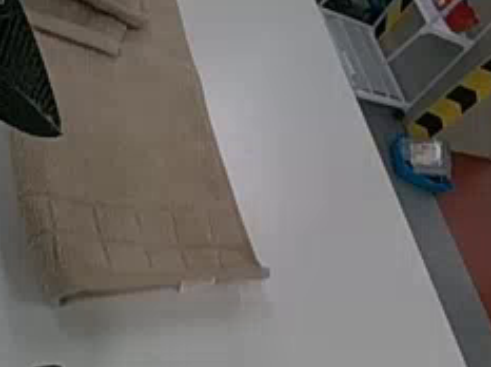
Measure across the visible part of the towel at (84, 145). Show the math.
Real size ~ 15.9 cm
Edge pixels: (10, 155), (211, 130)
Size in the image = sqrt((211 - 10)**2 + (155 - 130)**2) = 203 px
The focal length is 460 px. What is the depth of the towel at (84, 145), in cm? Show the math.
Distance = focal length * real size / size in the image = 460 * 15.9 / 203 = 36.0 cm
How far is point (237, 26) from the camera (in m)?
0.510
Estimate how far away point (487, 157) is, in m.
2.668
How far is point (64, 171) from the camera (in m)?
0.304
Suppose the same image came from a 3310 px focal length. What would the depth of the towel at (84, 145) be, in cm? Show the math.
Distance = focal length * real size / size in the image = 3310 * 15.9 / 203 = 259.3 cm
